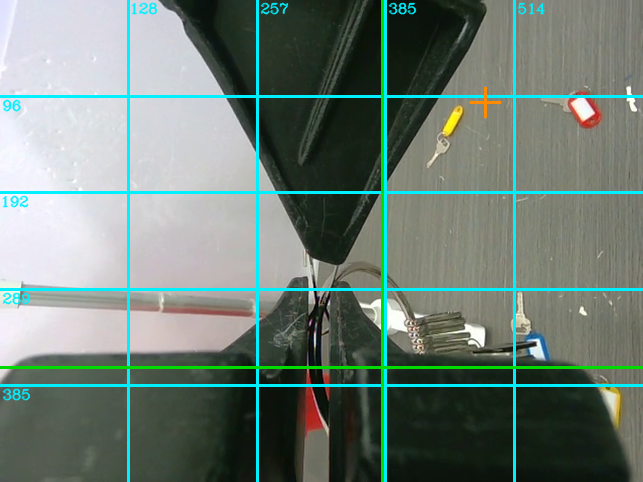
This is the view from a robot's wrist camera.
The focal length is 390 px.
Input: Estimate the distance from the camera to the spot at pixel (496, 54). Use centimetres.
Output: 55.8 cm
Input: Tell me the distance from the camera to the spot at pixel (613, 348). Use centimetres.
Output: 39.9 cm
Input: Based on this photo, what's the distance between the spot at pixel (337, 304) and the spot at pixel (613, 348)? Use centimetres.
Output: 42.0 cm
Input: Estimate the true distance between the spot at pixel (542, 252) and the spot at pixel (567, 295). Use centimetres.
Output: 5.8 cm
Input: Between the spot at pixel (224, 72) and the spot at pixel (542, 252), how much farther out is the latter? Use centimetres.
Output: 37.9 cm
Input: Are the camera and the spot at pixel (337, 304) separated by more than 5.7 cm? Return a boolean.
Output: True
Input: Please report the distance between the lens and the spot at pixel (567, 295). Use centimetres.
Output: 44.0 cm
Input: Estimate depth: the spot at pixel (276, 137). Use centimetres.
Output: 10.5 cm
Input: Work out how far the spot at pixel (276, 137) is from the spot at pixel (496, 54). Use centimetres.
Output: 57.7 cm
